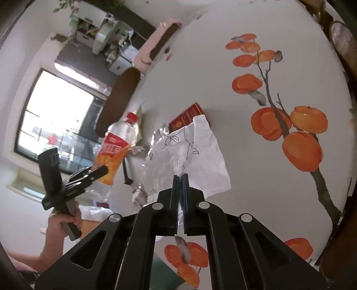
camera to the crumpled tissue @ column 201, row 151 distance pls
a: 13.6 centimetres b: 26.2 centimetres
a

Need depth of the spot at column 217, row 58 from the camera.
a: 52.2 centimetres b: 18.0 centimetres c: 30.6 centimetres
c

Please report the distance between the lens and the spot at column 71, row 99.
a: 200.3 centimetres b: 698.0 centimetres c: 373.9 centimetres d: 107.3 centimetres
a

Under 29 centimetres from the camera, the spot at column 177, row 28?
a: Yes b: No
b

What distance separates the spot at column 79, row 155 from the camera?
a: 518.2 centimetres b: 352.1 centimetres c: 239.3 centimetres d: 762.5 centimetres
c

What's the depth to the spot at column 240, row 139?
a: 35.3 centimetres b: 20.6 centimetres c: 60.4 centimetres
b

